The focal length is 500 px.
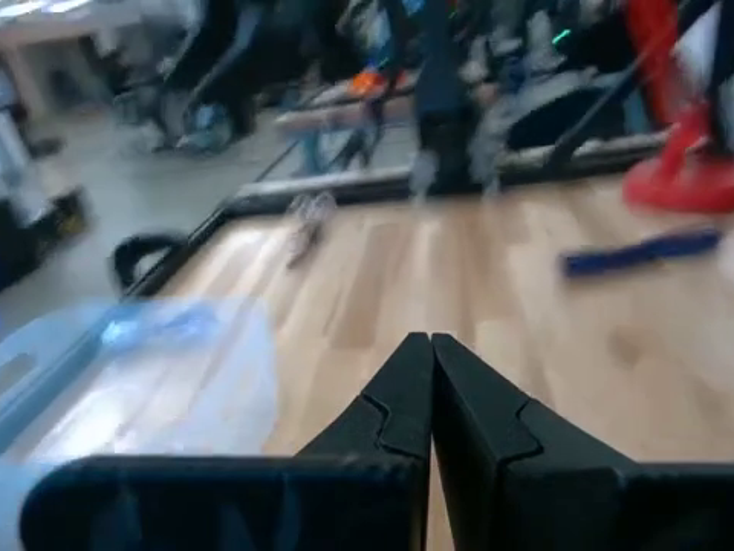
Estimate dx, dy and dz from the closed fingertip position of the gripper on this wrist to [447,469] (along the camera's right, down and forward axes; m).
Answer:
(0.000, 0.014, -0.022)

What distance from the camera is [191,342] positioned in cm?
48.1

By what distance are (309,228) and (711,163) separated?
20.83 inches

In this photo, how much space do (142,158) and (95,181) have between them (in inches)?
25.82

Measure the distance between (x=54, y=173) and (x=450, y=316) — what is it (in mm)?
5109

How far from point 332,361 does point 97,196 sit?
5.33 m

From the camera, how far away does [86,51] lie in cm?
502.0

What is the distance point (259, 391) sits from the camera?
39.5 centimetres

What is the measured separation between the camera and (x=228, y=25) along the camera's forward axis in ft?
1.28

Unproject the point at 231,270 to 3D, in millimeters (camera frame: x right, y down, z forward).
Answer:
(-169, -7, 630)

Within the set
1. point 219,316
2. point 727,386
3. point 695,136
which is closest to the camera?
point 727,386

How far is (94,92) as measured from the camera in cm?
512.3

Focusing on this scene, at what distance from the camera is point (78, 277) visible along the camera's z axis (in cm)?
318.0

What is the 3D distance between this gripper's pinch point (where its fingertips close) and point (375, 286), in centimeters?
41.2

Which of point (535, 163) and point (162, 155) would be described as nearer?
point (535, 163)

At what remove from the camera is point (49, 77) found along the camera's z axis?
4.86 m

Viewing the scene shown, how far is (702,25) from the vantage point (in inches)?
24.01

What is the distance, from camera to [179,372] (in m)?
0.44

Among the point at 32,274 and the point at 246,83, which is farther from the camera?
the point at 32,274

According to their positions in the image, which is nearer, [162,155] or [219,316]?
[219,316]

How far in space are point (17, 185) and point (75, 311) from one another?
4148 millimetres

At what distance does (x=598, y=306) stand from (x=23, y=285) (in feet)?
11.95

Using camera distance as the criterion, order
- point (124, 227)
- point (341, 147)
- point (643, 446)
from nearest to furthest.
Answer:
point (643, 446), point (341, 147), point (124, 227)

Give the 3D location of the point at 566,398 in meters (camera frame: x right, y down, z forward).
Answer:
(0.135, 0.083, 0.326)

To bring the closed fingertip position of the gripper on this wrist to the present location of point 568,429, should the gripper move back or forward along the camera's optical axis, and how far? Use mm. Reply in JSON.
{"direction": "back", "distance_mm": 44}

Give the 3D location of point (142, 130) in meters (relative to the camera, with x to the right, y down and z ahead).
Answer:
(-2.526, -1.634, 5.685)

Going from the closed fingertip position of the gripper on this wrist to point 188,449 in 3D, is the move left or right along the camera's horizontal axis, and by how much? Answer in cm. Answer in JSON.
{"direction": "left", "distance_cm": 13.9}
